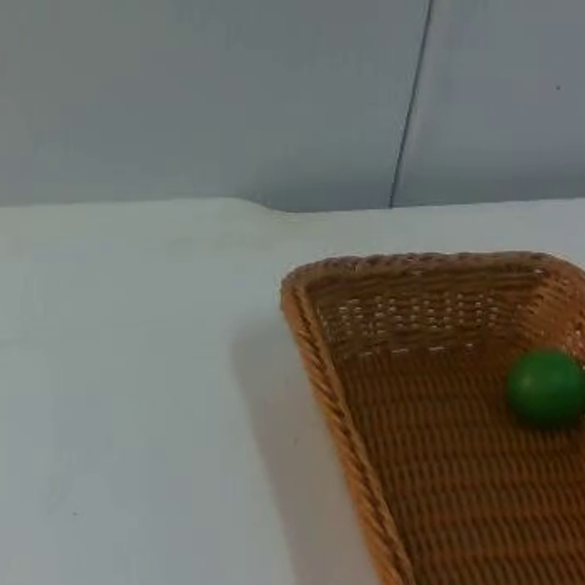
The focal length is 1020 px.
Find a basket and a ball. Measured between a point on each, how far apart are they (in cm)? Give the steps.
Basket: pixel (339, 429), depth: about 53.0 cm
Ball: pixel (550, 388), depth: about 58.0 cm
Offset in the image plane: about 13.0 cm
Depth offset = 58.0 - 53.0 = 5.0 cm
Total distance = sqrt(offset in the image plane^2 + depth offset^2) = sqrt(13.0^2 + 5.0^2) = 13.9 cm
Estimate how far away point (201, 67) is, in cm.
75.4
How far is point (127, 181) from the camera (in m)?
0.813
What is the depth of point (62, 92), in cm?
75.8
